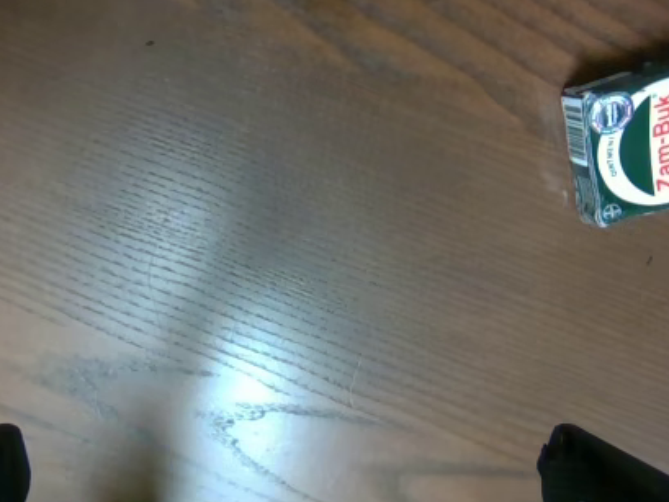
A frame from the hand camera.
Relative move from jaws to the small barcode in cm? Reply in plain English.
Shift 13.1 centimeters to the right, 3.5 centimeters up and 17.3 centimeters forward.

